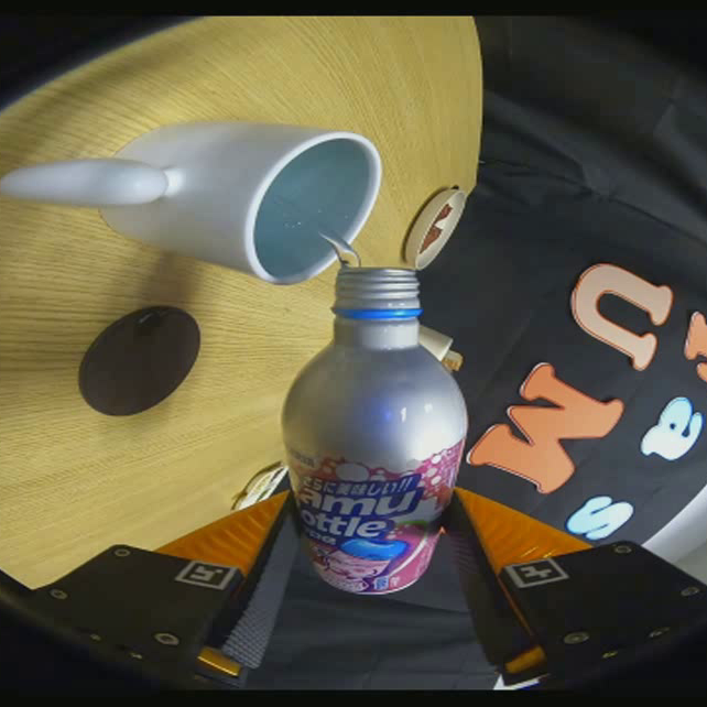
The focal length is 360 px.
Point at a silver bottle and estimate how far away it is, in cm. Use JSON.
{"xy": [376, 442], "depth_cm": 9.9}
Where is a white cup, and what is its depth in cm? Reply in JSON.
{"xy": [243, 194], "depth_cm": 8.3}
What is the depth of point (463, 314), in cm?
67.2
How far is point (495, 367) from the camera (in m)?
0.676
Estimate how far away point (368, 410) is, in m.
0.099
